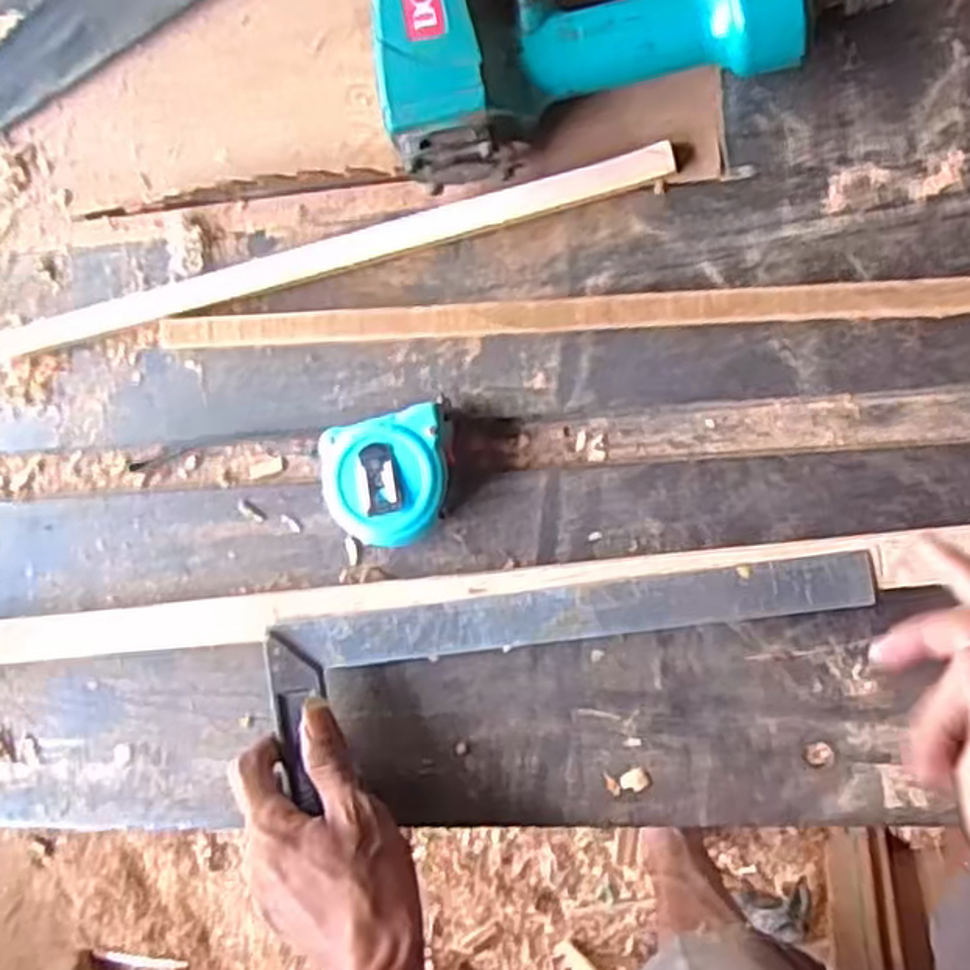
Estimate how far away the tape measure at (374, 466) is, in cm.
50.0
